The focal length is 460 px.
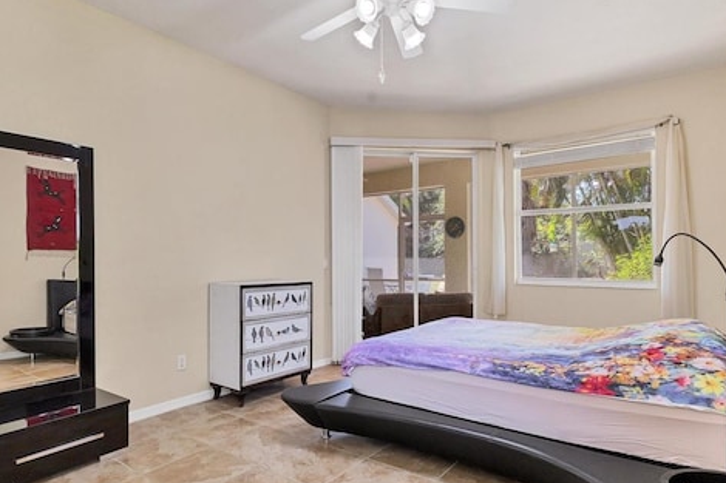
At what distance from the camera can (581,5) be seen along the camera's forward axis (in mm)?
3091

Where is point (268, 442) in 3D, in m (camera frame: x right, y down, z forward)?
(-0.60, 1.27, 2.87)

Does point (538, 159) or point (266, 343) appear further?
point (538, 159)

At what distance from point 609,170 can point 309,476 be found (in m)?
4.20

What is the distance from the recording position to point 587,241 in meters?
4.98

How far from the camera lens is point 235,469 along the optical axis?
2483mm

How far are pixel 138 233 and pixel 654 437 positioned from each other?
3.24 m

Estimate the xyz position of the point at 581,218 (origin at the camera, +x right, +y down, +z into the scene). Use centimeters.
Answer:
(232, -24, 504)

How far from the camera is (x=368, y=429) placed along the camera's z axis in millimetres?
2653

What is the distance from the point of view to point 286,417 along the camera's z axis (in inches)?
131

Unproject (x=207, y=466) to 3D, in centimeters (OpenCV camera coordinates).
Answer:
(-87, 125, 252)

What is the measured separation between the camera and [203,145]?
147 inches

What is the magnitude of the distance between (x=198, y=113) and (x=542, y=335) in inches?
121

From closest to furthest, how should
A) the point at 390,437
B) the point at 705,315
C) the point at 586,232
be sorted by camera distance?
the point at 390,437 < the point at 705,315 < the point at 586,232

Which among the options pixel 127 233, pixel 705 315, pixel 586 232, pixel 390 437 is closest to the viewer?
pixel 390 437

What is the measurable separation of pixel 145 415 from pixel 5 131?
207 cm

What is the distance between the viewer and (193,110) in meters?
3.66

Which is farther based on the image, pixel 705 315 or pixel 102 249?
pixel 705 315

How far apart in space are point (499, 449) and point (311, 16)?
2874 millimetres

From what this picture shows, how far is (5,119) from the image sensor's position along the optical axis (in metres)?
2.62

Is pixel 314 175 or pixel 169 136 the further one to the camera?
pixel 314 175

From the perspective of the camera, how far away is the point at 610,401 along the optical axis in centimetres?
209

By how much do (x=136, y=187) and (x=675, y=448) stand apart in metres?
3.44
